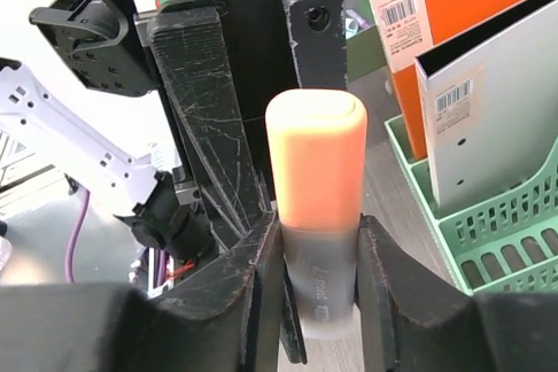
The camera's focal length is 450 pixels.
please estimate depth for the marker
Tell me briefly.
Roughly 105 mm from the viewpoint.
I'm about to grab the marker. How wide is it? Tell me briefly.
The marker: about 23 mm.
